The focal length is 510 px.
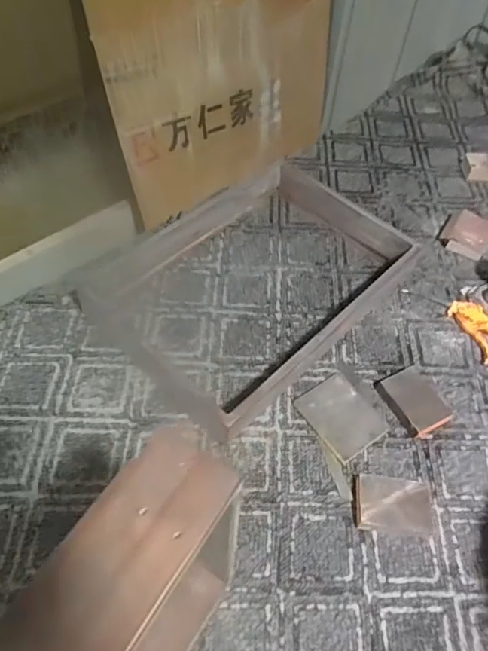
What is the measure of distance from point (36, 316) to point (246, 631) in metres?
0.580

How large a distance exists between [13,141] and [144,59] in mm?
584

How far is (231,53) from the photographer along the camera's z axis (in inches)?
63.08

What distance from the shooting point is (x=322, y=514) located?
0.719m

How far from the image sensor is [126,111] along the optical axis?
4.935ft

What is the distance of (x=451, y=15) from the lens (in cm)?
155.9

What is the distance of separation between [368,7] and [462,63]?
502 mm

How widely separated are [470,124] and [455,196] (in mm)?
310

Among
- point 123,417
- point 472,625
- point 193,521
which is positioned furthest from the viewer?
point 123,417

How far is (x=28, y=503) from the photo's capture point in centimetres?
69.4

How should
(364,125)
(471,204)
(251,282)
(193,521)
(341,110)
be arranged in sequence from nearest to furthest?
(193,521) < (251,282) < (471,204) < (364,125) < (341,110)

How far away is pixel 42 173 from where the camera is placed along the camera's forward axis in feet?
6.306

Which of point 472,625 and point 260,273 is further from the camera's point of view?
point 260,273

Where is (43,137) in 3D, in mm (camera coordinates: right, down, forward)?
(-698, -654, 1785)

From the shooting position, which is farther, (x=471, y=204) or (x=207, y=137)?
(x=207, y=137)

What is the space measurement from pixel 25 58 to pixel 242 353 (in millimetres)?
1281

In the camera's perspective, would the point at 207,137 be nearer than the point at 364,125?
No

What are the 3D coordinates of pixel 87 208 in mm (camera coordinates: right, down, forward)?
(-632, -473, 2073)

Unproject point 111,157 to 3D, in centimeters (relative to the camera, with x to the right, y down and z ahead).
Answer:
(-49.9, -62.9, 192.6)

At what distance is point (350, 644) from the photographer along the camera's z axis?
0.625 m

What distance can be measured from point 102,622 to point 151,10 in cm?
150.1

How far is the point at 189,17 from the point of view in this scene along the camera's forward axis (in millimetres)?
1462

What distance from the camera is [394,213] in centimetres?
109.3
